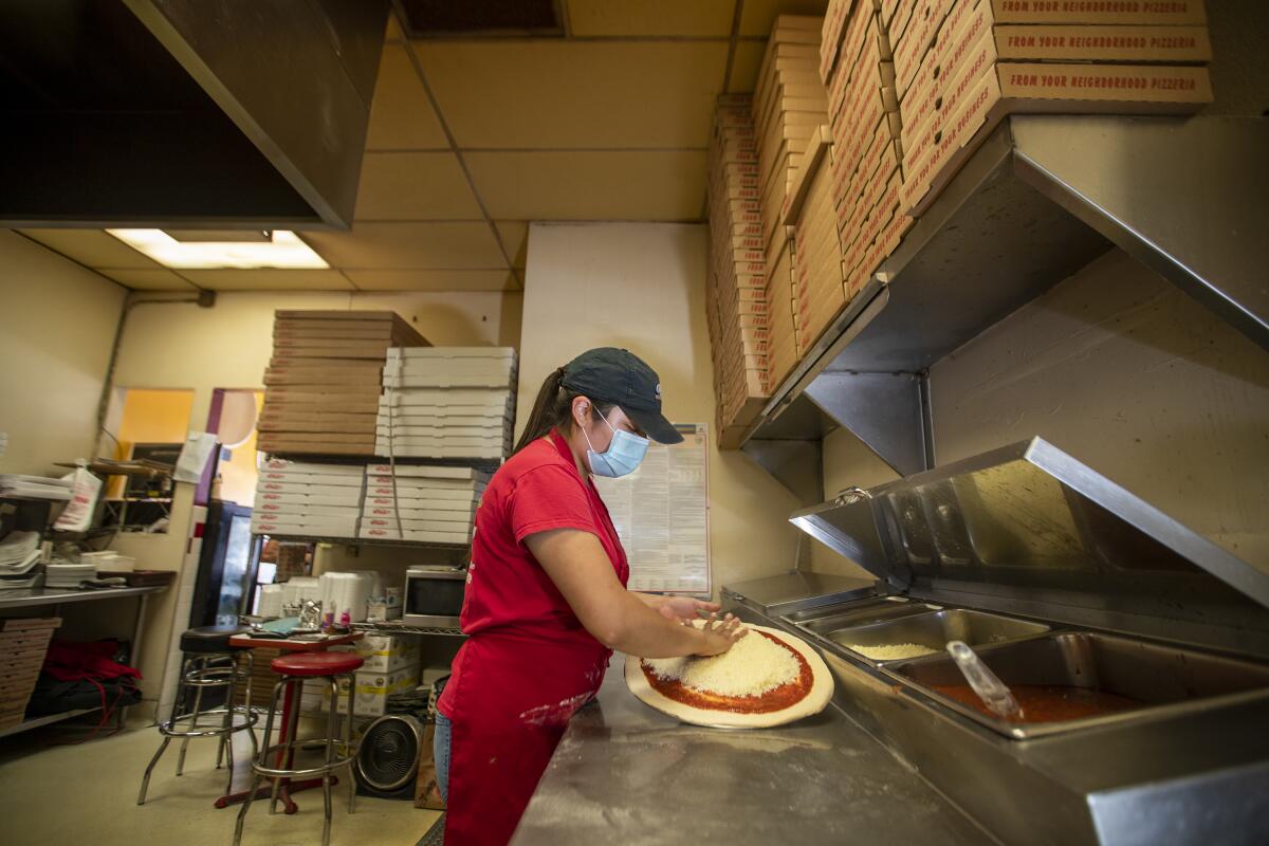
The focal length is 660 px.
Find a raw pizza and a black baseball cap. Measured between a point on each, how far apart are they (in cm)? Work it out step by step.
Raw pizza: pixel (737, 681), depth ≈ 108.3 cm
Black baseball cap: pixel (622, 388), depth ≈ 121.7 cm
Difference in the image plane ≈ 52.3 cm
Depth difference = 121.7 - 108.3 = 13.4 cm
Total distance = √(difference in the image plane² + depth difference²) = √(52.3² + 13.4²) = 54.0 cm
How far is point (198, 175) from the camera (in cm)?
128.6
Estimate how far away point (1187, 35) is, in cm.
76.2
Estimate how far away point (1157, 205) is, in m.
0.742
